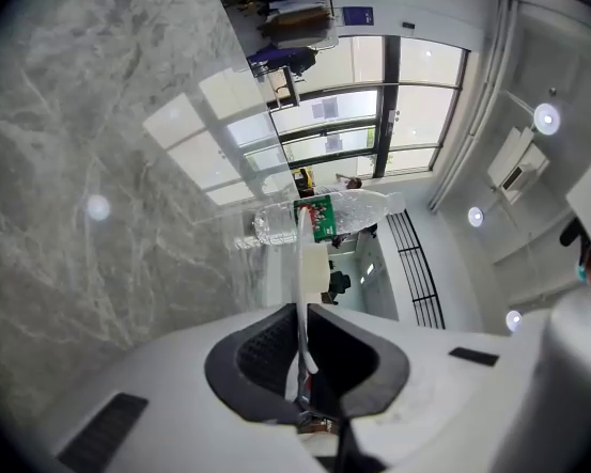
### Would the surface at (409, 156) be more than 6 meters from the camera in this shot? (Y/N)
N

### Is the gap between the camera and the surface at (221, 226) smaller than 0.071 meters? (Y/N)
N

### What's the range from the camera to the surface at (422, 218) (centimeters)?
459.5 centimeters

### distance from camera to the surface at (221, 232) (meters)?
0.169 meters

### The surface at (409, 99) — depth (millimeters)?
2309 millimeters

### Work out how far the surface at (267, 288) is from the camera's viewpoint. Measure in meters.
0.247 meters

